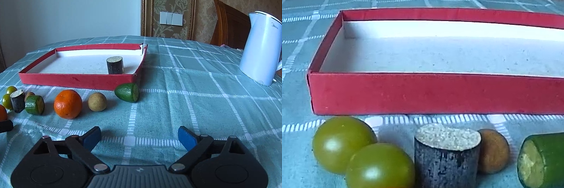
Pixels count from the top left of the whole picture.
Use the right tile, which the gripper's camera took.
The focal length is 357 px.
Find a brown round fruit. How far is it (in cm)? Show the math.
Position in the image: (493, 151)
Edges: (494, 129), (494, 173)
Size in pixels = 173 - 129 = 44 px
Real size ~ 2.5 cm
Distance = focal length * real size / size in pixels = 357 * 2.5 / 44 = 20.3 cm
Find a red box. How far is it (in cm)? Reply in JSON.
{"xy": [490, 93], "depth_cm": 25.0}
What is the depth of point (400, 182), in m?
0.17
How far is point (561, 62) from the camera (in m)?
0.36
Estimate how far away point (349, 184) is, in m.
0.17
